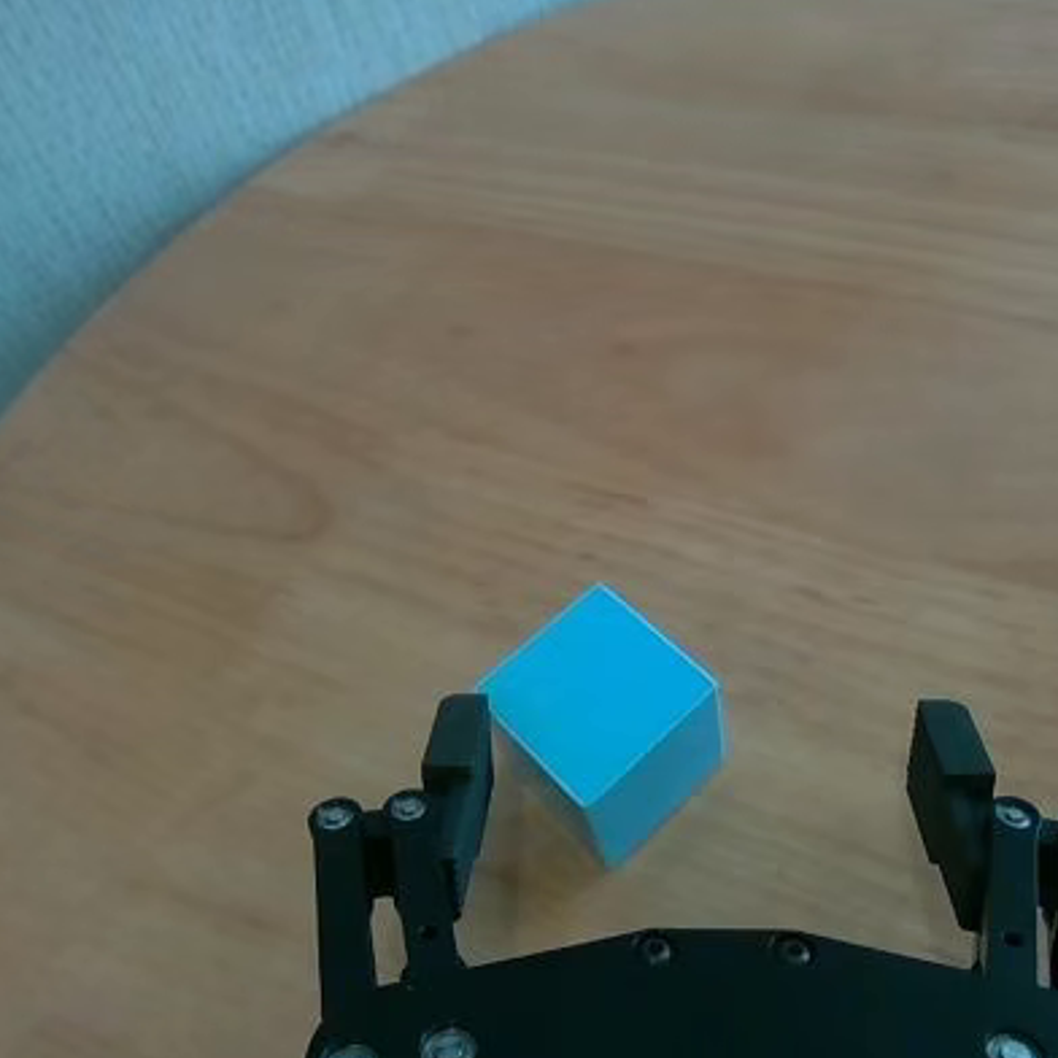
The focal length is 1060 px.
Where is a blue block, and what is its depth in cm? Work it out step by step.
Location: (603, 700)
Endpoints: (538, 634), (685, 799)
Size in pixels = sqrt((685 - 538)**2 + (799 - 634)**2) = 221 px
Actual size ~ 4.0 cm
Distance from the camera = focal length * actual size / size in pixels = 1060 * 4.0 / 221 = 19.2 cm
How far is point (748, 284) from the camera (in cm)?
28.4
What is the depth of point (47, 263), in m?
0.328
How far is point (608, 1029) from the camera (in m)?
0.100
